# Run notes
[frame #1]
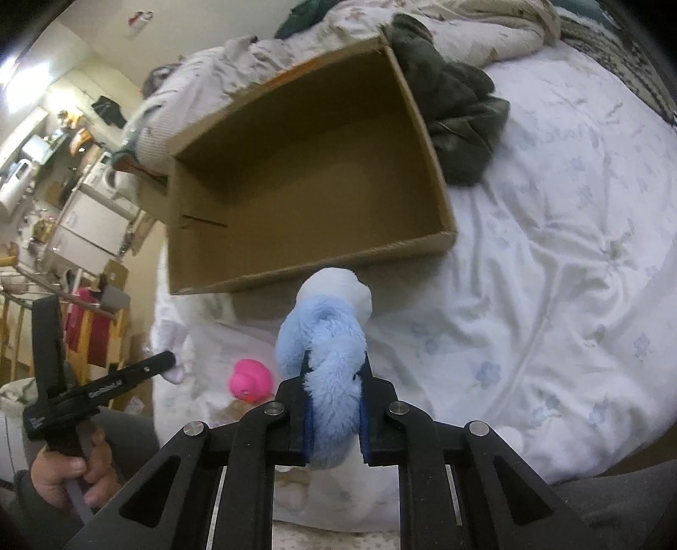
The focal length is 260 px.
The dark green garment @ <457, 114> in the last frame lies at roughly 212 mm from the camera.
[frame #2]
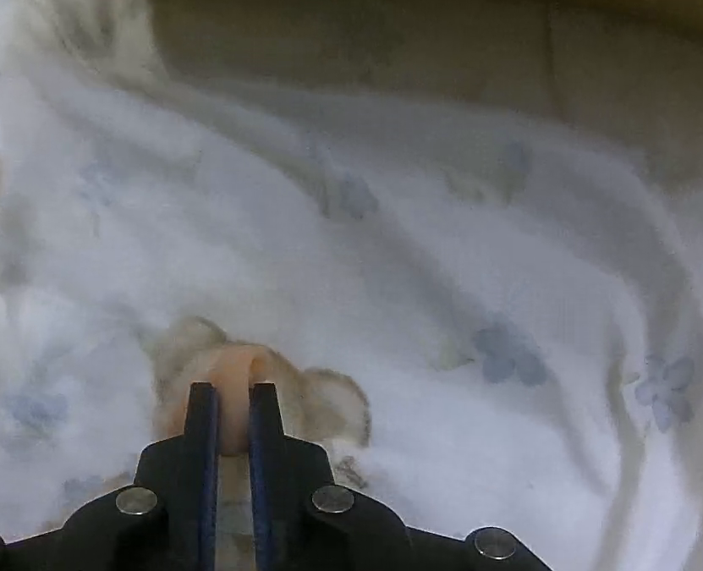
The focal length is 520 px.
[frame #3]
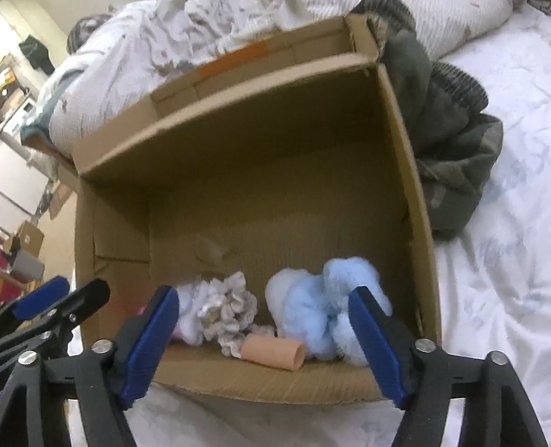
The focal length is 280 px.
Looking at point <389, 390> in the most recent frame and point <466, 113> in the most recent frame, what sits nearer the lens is point <389, 390> in the most recent frame.
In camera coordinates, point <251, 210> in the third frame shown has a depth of 265 mm.
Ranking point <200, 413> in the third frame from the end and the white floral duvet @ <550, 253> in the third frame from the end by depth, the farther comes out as point <200, 413> in the third frame from the end.
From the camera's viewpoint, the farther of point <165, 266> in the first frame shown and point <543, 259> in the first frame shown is point <165, 266> in the first frame shown.
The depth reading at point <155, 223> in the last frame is 312 mm.
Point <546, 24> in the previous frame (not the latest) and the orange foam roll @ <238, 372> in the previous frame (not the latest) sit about 145 mm from each other.
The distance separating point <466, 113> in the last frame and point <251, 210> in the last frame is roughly 225 mm.
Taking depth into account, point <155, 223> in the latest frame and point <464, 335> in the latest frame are 340 mm apart.
